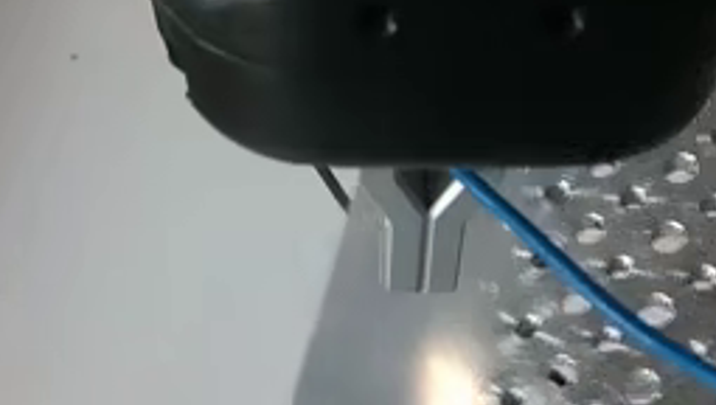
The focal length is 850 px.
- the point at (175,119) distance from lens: 318 mm
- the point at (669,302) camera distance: 217 mm
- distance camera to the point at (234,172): 295 mm
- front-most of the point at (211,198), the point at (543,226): the point at (543,226)
